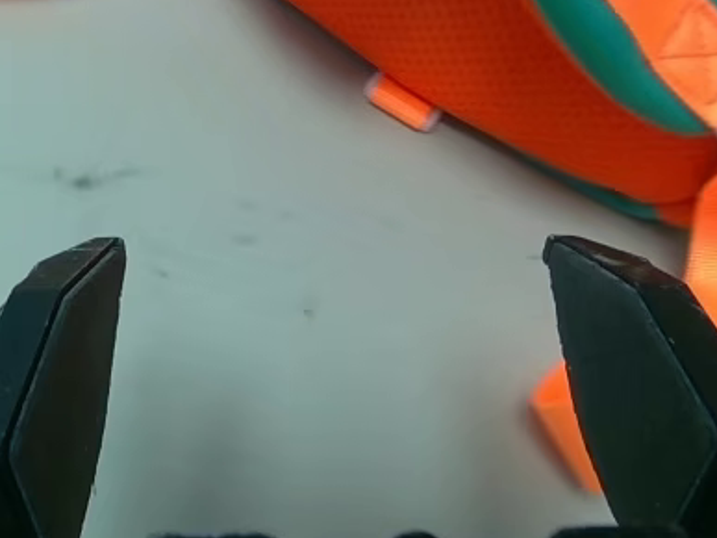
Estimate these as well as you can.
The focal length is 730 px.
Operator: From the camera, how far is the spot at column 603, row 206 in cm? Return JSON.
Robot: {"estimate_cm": 25.7}
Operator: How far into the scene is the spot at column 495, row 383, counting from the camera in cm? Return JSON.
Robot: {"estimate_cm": 20.8}
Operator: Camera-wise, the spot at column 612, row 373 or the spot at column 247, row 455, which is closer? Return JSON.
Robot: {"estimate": "spot at column 612, row 373"}
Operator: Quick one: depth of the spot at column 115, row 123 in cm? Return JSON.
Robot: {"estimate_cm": 21.1}
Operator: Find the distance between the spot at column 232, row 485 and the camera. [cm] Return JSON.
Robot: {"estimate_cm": 17.0}
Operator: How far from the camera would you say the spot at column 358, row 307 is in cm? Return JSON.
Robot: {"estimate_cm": 20.6}
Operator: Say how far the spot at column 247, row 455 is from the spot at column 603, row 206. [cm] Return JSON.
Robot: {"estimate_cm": 15.2}
